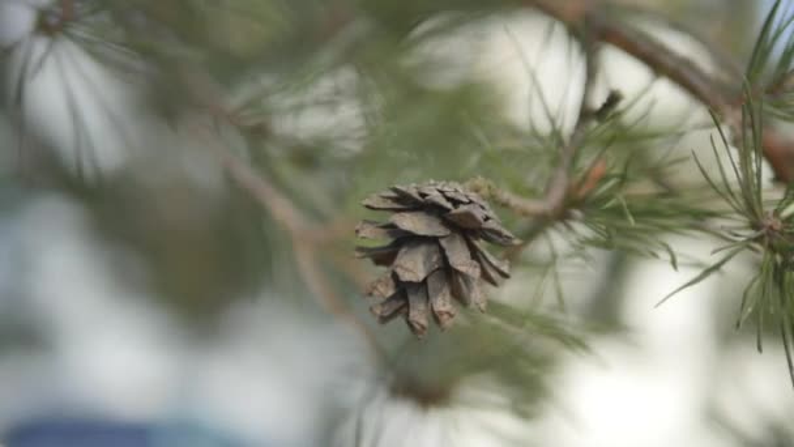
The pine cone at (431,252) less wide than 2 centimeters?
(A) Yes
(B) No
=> B
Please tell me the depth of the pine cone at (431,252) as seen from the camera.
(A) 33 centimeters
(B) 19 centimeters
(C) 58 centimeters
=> A
